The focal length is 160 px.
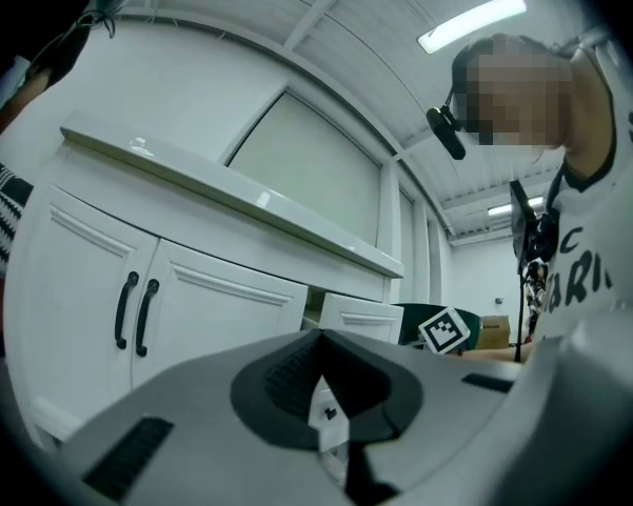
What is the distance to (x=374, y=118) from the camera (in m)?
1.432

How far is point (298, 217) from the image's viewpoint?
0.969ft

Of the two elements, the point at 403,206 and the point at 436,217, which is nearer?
the point at 403,206

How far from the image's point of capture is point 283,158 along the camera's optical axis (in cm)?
109.6

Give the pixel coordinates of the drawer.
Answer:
[362,317]

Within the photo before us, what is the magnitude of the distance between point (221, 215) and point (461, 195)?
3573mm

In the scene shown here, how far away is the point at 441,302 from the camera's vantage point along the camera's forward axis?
2.167 metres

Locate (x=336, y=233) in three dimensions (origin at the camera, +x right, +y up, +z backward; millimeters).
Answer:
(44, 44, -347)

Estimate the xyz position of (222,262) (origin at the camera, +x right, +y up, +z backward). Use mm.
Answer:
(-153, -15, -240)

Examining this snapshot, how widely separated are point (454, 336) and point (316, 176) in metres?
1.349

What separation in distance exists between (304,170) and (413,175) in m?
1.925

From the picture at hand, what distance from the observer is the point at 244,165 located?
0.920 m

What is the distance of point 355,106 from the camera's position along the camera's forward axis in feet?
4.460

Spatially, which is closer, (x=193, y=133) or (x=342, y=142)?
(x=193, y=133)

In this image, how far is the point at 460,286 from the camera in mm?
2762

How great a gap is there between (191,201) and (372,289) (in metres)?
0.490

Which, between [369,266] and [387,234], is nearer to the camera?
[369,266]

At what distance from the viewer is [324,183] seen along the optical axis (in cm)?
130.6
